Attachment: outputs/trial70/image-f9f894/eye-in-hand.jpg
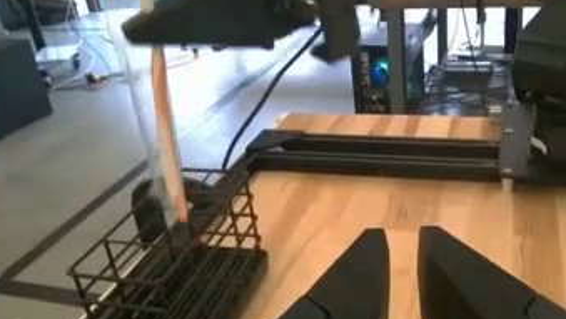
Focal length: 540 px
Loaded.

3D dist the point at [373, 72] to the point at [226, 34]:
2.270 m
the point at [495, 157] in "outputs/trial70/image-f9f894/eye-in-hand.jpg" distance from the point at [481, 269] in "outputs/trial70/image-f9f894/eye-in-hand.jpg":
0.571 m
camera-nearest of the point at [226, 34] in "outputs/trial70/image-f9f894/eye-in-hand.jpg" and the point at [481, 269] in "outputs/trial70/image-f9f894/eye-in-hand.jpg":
The point at [481, 269] in "outputs/trial70/image-f9f894/eye-in-hand.jpg"
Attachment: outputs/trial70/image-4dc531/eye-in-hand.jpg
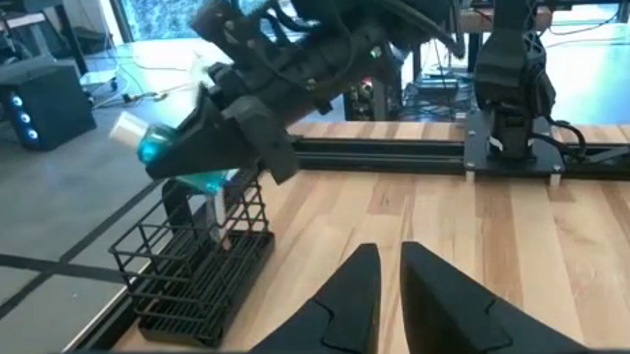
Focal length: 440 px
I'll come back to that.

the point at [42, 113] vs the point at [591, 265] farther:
The point at [42, 113]
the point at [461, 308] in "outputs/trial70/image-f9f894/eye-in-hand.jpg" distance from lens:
0.073 m
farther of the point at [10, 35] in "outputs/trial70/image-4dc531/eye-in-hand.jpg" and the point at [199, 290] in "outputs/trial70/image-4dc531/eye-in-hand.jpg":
The point at [10, 35] in "outputs/trial70/image-4dc531/eye-in-hand.jpg"
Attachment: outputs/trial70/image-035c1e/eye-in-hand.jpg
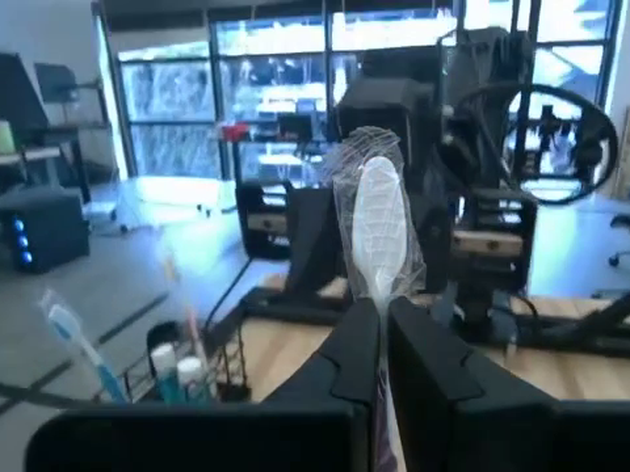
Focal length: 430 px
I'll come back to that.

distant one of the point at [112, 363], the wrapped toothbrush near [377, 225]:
The point at [112, 363]
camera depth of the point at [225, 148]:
4.869 m
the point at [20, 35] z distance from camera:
4.417 m
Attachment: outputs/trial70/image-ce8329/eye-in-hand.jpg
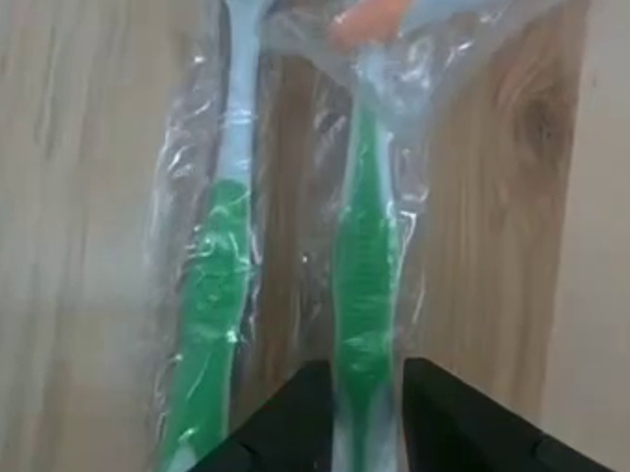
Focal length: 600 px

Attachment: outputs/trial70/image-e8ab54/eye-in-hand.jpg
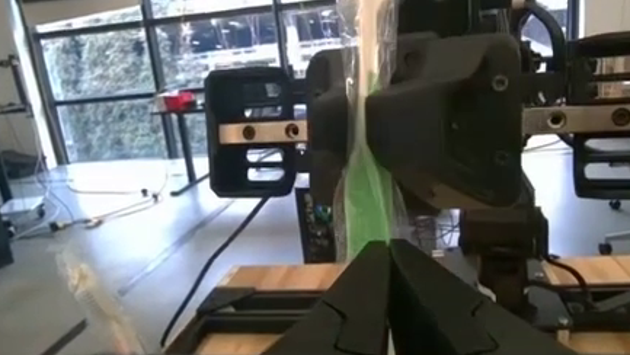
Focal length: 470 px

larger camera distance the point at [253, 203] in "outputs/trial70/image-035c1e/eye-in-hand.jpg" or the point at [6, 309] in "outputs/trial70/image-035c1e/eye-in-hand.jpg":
The point at [6, 309] in "outputs/trial70/image-035c1e/eye-in-hand.jpg"
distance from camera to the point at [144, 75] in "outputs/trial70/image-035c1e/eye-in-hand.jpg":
5.165 m
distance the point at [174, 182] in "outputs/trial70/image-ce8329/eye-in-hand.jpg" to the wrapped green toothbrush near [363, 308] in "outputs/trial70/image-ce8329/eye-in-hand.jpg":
0.044 m
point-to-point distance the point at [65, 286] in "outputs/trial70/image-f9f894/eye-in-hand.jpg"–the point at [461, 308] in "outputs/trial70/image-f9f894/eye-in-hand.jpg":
2.120 m
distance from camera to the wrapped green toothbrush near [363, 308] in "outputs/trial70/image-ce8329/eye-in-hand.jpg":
0.110 m
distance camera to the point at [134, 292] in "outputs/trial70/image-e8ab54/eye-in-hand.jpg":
2.684 m
